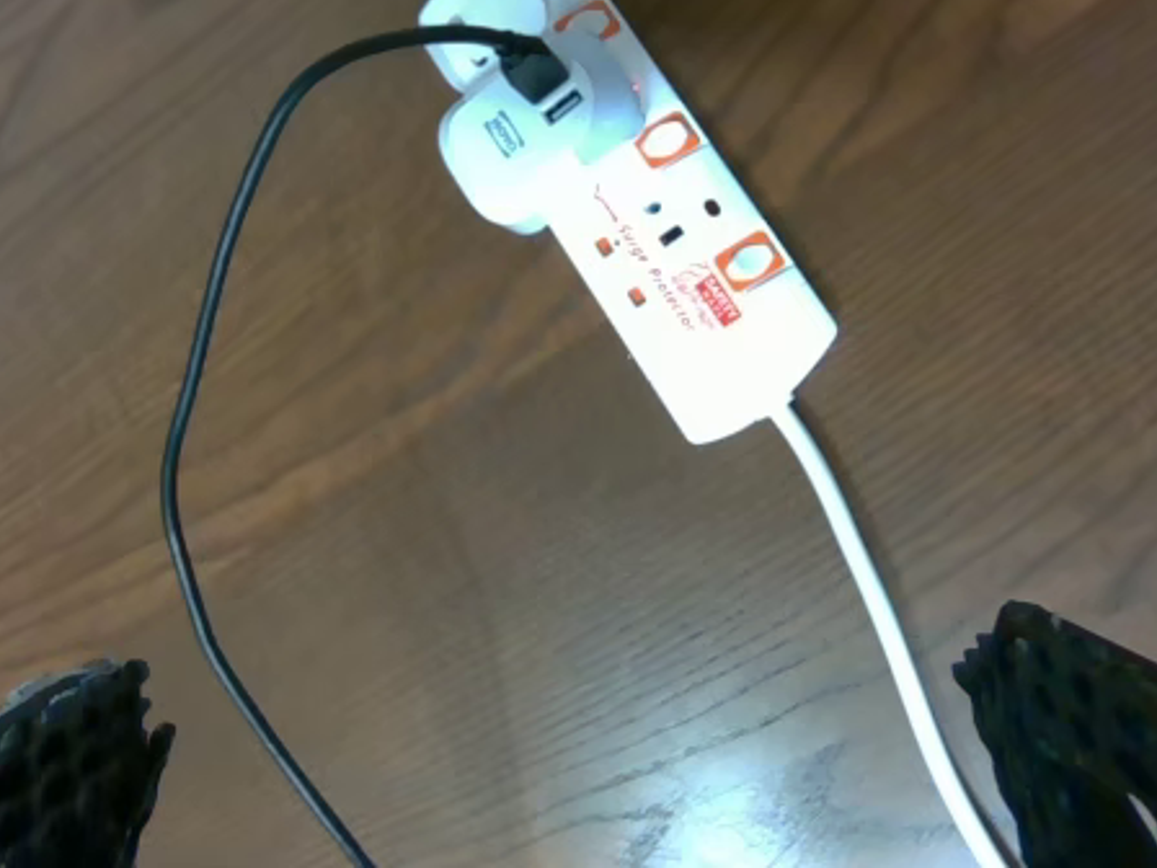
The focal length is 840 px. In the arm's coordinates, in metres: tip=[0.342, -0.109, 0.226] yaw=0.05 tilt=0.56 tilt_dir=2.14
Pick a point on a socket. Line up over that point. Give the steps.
Socket: at (672, 259)
Spot straight below the gripper: (716, 520)
Error right in the image: about -0.012 m
Error up in the image: about 0.096 m
Image right, in the arm's axes = (cos(yaw), sin(yaw)) = (cos(0.05), sin(0.05)) = (0.999, 0.050)
Image up, in the arm's axes = (-sin(yaw), cos(yaw)) = (-0.050, 0.999)
Move = error right * image right + error up * image up = -0.012 * (0.999, 0.050) + 0.096 * (-0.050, 0.999) = (-0.017, 0.095) m
Goal = tip + move = (0.342, -0.109) + (-0.017, 0.095) = (0.325, -0.014) m
Distance to move = sqrt((-0.017)^2 + 0.095^2) = 0.097 m
Lined up already (within 0.02 m)? 0.097 >= 0.02, so no
